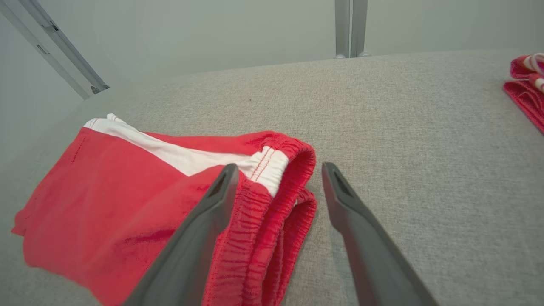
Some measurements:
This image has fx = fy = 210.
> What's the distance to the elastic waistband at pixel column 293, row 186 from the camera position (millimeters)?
128 mm.
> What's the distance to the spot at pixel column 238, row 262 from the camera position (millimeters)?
97 mm.
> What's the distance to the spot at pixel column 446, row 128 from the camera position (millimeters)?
179 mm.
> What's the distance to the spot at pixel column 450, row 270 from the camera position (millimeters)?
117 mm.
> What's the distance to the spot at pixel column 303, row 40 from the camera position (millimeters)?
582 mm.
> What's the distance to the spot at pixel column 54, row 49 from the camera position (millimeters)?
699 mm.
